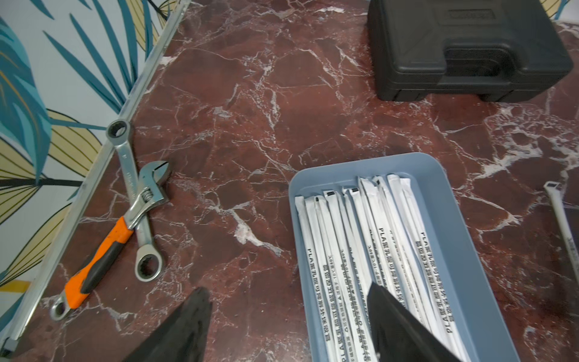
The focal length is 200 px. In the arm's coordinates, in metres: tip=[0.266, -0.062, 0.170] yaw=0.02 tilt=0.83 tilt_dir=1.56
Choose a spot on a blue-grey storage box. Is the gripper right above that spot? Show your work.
Blue-grey storage box: at (481, 326)
Where the gripper would land: (285, 274)
Gap right in the image ≈ 0.202 m
Gap up in the image ≈ -0.046 m
Image right, in the arm's axes = (cos(yaw), sin(yaw)) = (cos(0.02), sin(0.02)) = (1.000, 0.020)
Image up, in the arm's axes = (-sin(yaw), cos(yaw)) = (-0.020, 1.000)
Move = gap right × image right + gap up × image up = 0.202 × (1.000, 0.020) + (-0.046) × (-0.020, 1.000) = (0.203, -0.042) m
New position = tip + move = (0.266, -0.062) + (0.203, -0.042) = (0.469, -0.104) m
Distance to move = √(0.203² + (-0.042)²) = 0.207 m
Lined up (within 0.02 m)? 0.207 ≥ 0.02, so no
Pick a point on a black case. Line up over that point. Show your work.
Black case: at (485, 48)
Where the gripper would land: (285, 274)
Gap right in the image ≈ 0.270 m
Gap up in the image ≈ 0.266 m
Image right, in the arm's axes = (cos(yaw), sin(yaw)) = (cos(0.02), sin(0.02)) = (1.000, 0.020)
Image up, in the arm's axes = (-sin(yaw), cos(yaw)) = (-0.020, 1.000)
Move = gap right × image right + gap up × image up = 0.270 × (1.000, 0.020) + 0.266 × (-0.020, 1.000) = (0.265, 0.271) m
New position = tip + move = (0.266, -0.062) + (0.265, 0.271) = (0.531, 0.209) m
Distance to move = √(0.265² + 0.271²) = 0.379 m
Lined up before moving (within 0.02 m)? 0.379 ≥ 0.02, so no
